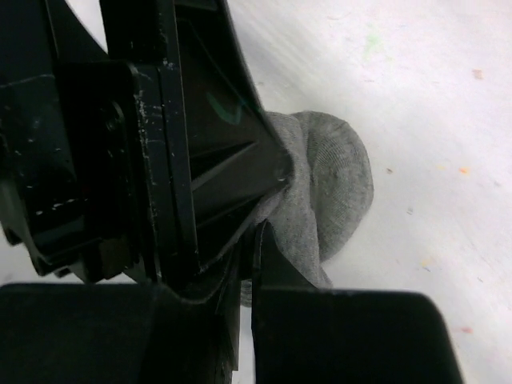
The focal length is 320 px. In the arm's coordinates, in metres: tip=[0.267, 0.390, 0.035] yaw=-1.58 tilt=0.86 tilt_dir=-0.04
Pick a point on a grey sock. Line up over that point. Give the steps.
Grey sock: pixel (314, 218)
Where the gripper would land: (252, 222)
Error right in the image ≈ 0.028 m
Error up in the image ≈ 0.006 m
Image right, in the arm's axes = (cos(yaw), sin(yaw)) = (cos(-1.58), sin(-1.58)) = (-0.009, -1.000)
Image up, in the arm's axes = (-sin(yaw), cos(yaw)) = (1.000, -0.009)
Move = error right × image right + error up × image up = 0.028 × (-0.009, -1.000) + 0.006 × (1.000, -0.009) = (0.006, -0.028) m
Target = tip + move = (0.267, 0.390) + (0.006, -0.028) = (0.273, 0.362) m
Length of the move = √(0.006² + (-0.028)²) = 0.029 m
Already lined up (within 0.02 m)? 0.029 ≥ 0.02, so no
